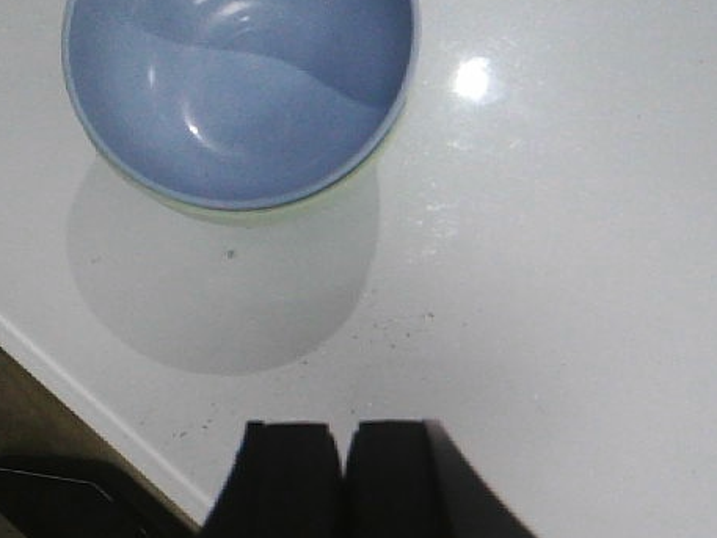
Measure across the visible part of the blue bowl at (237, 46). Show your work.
Real size: about 13.2 cm
Edges: (63, 61), (411, 61)
Size in pixels = 411 - 63 = 348 px
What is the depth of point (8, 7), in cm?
38.3
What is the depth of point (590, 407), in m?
0.32
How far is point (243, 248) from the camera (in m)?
0.34
